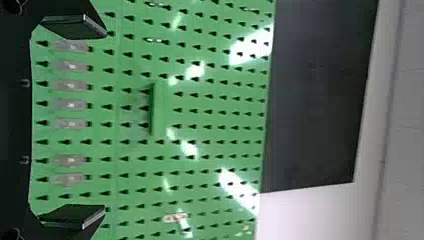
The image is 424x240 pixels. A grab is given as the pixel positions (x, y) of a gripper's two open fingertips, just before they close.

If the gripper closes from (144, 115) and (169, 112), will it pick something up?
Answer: Yes

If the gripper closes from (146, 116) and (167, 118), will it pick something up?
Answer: Yes

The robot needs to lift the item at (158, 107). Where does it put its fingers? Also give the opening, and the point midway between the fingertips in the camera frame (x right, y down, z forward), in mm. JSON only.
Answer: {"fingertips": [[148, 110], [166, 110]], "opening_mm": 50, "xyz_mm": [-156, -33, 608]}

